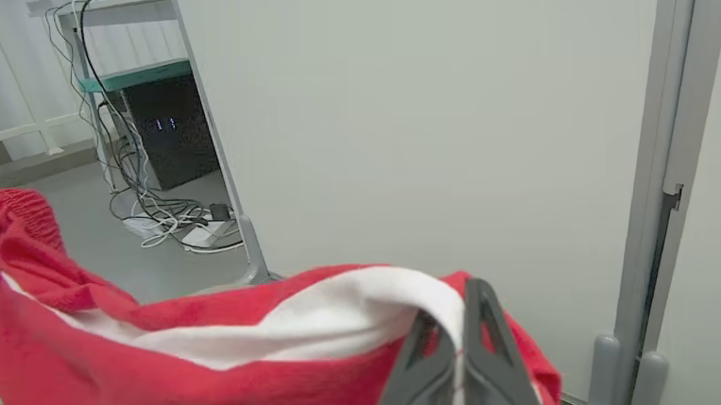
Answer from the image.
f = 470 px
[request] Distance from camera to point (625, 398): does it exceed 0.3m?
[reply] yes
[request] How far does the camera sit from point (484, 116)?
[reply] ~0.687m
[request] If I'm looking through this camera, how far away is point (636, 324)?
[reply] ~0.595m
[request] Along the viewing direction, how far away is point (697, 298)?
[reply] ~0.519m
[request] the depth at point (647, 196)?
[reply] ~0.540m
